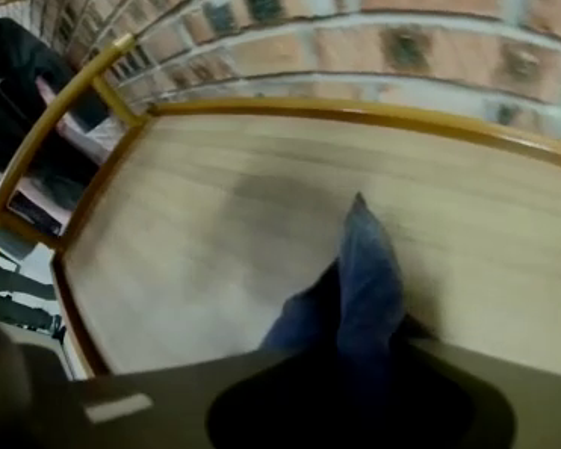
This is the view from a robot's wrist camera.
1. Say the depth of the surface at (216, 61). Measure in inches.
11.6 inches
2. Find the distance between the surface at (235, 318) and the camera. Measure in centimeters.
13.8 centimeters
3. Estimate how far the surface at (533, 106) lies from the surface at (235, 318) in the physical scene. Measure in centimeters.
29.0 centimeters
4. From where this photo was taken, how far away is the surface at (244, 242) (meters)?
0.161 meters
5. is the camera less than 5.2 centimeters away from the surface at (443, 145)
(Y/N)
N
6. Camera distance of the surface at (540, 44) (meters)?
0.068 meters
